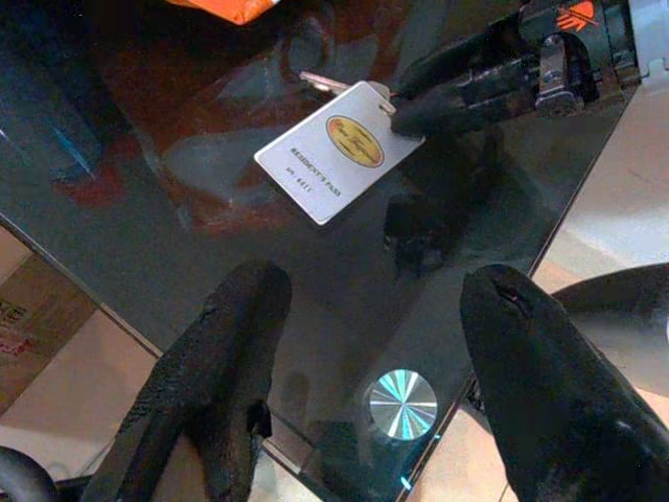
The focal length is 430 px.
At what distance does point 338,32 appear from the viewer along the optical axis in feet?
0.92

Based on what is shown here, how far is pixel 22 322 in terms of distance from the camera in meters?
0.65

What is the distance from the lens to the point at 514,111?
0.19 metres

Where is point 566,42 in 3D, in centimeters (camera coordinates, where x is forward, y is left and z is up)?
(16.7, -9.0, 8.4)

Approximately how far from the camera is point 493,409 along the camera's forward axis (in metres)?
0.08

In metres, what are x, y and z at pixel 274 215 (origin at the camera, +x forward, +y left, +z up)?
(0.228, 0.034, 0.020)

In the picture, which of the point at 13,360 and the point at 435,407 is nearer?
the point at 435,407

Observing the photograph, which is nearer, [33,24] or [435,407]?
[435,407]

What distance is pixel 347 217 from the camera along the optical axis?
231mm

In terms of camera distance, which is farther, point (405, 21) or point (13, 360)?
point (13, 360)

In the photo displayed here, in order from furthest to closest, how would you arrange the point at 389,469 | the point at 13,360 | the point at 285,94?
the point at 13,360 → the point at 285,94 → the point at 389,469

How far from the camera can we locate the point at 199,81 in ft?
0.85

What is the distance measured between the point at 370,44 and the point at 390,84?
35 mm

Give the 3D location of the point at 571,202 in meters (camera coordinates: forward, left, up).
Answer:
(0.243, -0.134, 0.029)

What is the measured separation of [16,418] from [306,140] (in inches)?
31.68

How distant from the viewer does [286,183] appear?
0.760ft

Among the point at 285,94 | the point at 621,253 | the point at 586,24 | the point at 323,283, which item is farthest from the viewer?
the point at 621,253

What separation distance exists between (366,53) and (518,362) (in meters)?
0.25

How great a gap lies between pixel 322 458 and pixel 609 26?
20.9 cm

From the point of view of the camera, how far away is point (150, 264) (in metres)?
0.21

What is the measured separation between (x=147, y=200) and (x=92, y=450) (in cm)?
69.2

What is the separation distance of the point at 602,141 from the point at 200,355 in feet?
0.92

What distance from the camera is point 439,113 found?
21.4 centimetres
